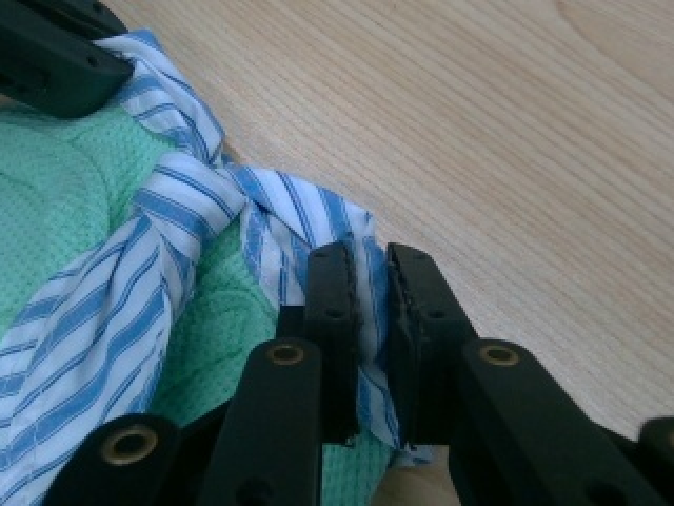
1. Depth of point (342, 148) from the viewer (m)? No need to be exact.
0.13 m.
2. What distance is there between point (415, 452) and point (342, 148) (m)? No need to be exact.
Around 0.08 m, point to point.
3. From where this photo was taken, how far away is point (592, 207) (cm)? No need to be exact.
Estimated at 12 cm.
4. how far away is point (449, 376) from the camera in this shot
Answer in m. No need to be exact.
It's roughly 0.07 m from the lens.
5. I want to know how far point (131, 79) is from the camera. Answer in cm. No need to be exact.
Point (131, 79) sits about 10 cm away.
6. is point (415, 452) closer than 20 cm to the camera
Yes
